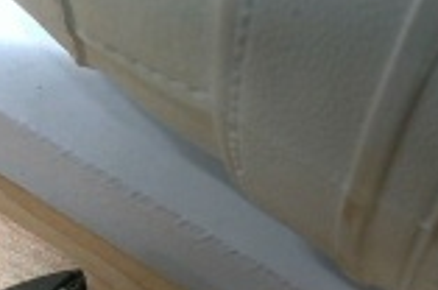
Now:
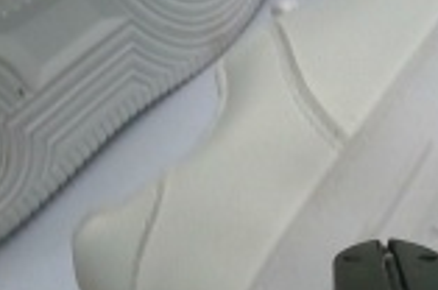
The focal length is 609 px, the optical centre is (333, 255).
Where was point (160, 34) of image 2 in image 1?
out of view
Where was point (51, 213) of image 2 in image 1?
out of view
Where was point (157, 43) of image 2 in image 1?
out of view
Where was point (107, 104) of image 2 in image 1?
out of view
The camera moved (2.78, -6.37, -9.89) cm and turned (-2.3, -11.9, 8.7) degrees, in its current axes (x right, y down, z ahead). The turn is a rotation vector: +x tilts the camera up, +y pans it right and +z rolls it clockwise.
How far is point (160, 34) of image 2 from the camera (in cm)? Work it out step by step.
Match in image 1: out of view, so can't triangulate
Depth by eye ≈ 27.1 cm
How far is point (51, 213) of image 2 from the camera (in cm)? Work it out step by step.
Match in image 1: out of view, so can't triangulate
Depth by eye ≈ 25.6 cm
